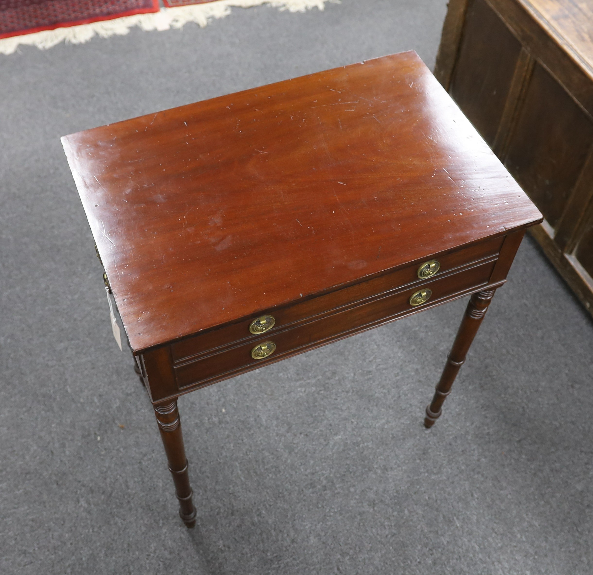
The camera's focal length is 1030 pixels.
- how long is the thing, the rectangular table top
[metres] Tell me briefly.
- 0.63 meters or so.
